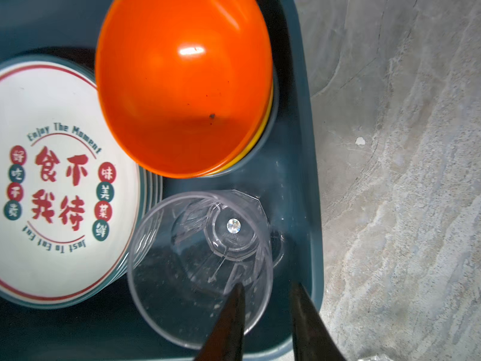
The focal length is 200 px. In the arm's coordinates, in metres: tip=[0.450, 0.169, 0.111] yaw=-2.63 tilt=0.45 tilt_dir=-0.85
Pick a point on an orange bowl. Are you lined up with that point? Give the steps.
Orange bowl: pixel (184, 64)
Where the gripper would land: (275, 231)
Error right in the image ≈ -0.060 m
Error up in the image ≈ 0.123 m
Image right, in the arm's axes = (cos(yaw), sin(yaw)) = (cos(-2.63), sin(-2.63)) = (-0.872, -0.490)
Image up, in the arm's axes = (-sin(yaw), cos(yaw)) = (0.490, -0.872)
Move = error right × image right + error up × image up = -0.060 × (-0.872, -0.490) + 0.123 × (0.490, -0.872) = (0.113, -0.078) m
Target = tip + move = (0.450, 0.169) + (0.113, -0.078) = (0.563, 0.091) m
Distance to move = √(0.113² + (-0.078)²) = 0.137 m
Lined up (within 0.02 m)? 0.137 ≥ 0.02, so no
